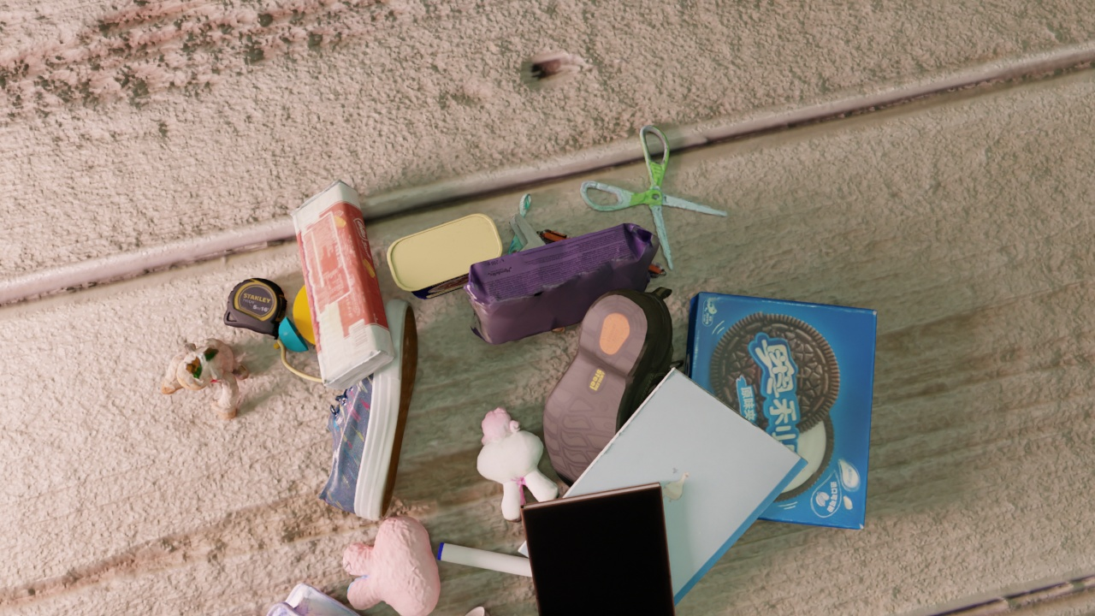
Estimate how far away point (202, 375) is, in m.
0.791
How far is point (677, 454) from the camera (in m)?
0.795
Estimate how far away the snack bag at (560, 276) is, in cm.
82.3
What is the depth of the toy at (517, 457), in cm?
85.0
